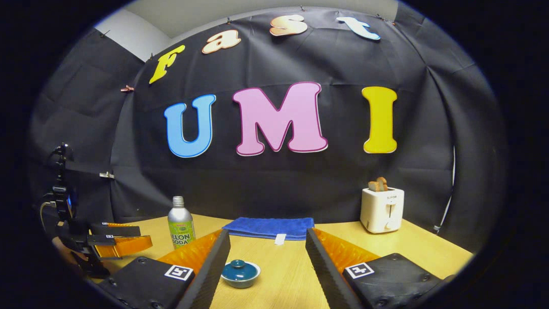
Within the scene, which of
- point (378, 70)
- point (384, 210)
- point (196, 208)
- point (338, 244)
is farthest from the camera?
point (196, 208)

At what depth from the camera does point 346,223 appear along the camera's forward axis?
1.934ft

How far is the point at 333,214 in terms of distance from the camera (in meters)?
0.63

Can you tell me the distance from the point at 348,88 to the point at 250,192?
0.67 meters

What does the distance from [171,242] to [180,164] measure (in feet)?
1.59

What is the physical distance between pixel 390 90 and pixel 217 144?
83.7 cm

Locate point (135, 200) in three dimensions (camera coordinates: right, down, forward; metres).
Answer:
(-0.936, 0.340, 0.742)

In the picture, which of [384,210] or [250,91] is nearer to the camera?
[384,210]

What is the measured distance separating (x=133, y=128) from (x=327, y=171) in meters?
1.30

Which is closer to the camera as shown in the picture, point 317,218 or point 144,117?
point 317,218

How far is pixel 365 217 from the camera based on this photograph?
50.4cm

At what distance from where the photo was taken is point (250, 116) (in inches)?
26.70

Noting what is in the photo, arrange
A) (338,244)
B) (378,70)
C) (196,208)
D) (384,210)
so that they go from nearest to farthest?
(338,244) < (384,210) < (378,70) < (196,208)

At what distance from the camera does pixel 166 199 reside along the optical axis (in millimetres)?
833

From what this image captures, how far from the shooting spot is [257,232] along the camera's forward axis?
1.791 feet

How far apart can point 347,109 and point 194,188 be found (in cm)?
83.9

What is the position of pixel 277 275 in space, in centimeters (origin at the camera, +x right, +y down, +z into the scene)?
(1.1, 31.7, 27.3)

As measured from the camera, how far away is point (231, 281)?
190 millimetres

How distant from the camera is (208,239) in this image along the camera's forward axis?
0.11 m

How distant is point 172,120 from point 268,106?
21.38 inches

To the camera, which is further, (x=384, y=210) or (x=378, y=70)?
(x=378, y=70)

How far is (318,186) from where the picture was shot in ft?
2.07

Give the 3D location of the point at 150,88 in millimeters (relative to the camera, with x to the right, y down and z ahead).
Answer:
(-903, -573, 828)
